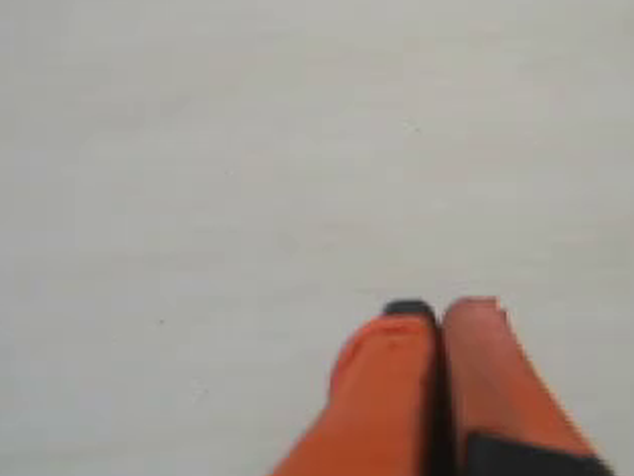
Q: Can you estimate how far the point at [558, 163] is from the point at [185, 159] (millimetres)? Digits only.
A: 169
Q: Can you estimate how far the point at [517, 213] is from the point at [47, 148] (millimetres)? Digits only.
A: 222
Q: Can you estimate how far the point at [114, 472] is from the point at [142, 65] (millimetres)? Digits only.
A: 257
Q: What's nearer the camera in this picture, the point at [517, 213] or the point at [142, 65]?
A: point at [517, 213]
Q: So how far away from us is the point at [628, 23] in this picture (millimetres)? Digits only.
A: 522
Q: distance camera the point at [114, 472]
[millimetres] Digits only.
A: 338
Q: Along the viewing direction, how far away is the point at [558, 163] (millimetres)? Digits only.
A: 433
